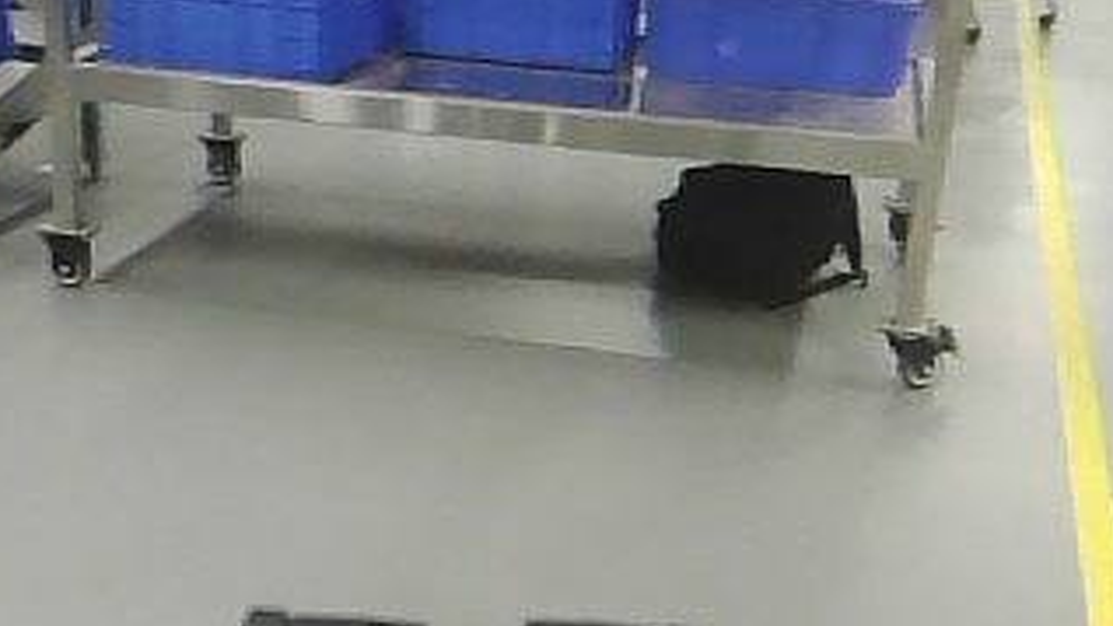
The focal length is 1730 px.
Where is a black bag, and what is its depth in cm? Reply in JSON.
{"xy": [754, 232], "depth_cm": 293.6}
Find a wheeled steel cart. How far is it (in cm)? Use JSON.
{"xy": [498, 113], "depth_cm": 263.9}
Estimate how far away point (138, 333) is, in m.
2.676
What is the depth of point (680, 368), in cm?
264.8
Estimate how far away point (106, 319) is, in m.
2.736
